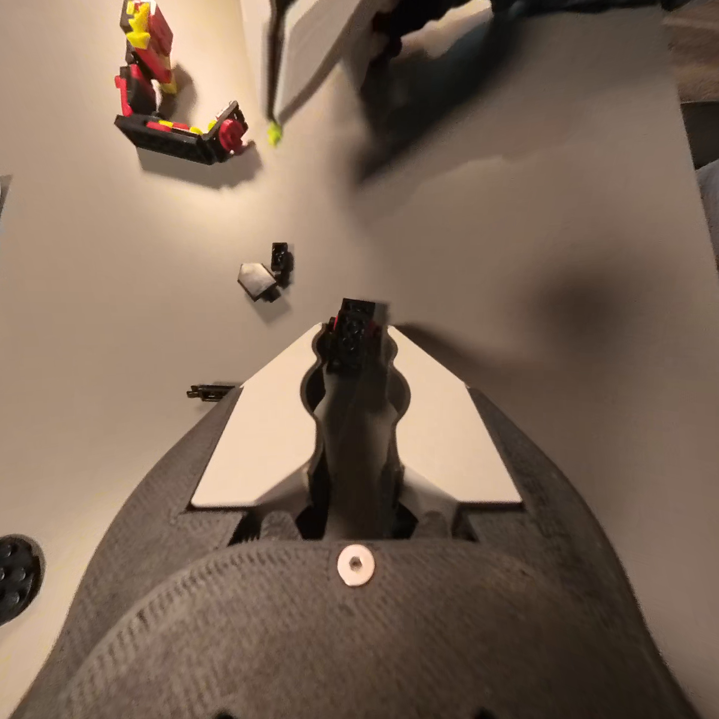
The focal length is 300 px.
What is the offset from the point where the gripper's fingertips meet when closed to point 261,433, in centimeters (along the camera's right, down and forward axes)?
(-2.6, 3.4, -7.3)

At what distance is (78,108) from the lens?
0.188 meters

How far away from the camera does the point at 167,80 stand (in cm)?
18.5

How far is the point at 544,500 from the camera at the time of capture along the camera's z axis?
0.209 ft

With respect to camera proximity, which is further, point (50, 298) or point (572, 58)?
point (572, 58)

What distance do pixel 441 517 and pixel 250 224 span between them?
0.565ft

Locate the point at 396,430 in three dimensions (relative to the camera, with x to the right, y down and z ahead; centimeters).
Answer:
(1.0, 1.9, 8.1)

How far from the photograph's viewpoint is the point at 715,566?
13.0 centimetres

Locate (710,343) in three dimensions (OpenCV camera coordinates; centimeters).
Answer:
(18.3, -0.8, 15.8)

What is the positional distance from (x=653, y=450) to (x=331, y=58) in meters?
0.216

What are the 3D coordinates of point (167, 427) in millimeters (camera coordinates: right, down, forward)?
(-89, 31, 140)

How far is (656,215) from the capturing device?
17.8 centimetres

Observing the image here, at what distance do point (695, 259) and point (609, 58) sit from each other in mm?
161

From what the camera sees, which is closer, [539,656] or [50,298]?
[539,656]

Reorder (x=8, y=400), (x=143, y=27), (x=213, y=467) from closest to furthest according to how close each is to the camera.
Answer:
(x=213, y=467) < (x=8, y=400) < (x=143, y=27)

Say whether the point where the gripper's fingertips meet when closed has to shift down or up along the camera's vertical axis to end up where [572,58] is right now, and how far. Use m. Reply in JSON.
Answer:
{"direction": "up", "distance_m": 0.195}

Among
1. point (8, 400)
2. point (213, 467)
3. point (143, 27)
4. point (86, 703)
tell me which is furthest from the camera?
point (143, 27)

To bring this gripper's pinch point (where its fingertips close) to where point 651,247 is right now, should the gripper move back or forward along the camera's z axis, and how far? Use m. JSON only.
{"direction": "forward", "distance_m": 0.020}

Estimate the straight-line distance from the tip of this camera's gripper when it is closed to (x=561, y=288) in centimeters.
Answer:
11.3

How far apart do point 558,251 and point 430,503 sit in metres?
0.169

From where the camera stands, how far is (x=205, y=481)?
0.067 meters

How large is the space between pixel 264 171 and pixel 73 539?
0.672 ft

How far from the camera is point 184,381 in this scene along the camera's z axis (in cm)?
14.6

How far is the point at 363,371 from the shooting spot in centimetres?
15.0

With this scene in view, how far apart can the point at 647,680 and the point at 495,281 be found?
155mm

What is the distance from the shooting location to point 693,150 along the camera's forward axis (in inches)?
12.17

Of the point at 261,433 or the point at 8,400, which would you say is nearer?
the point at 261,433
